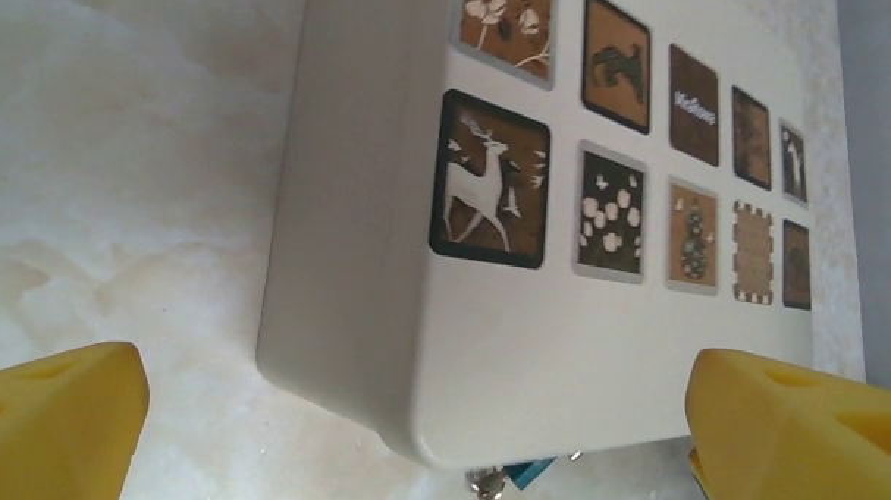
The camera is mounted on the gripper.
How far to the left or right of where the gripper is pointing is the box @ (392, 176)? 0.6 centimetres to the left
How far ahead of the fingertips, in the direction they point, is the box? 5.9 centimetres
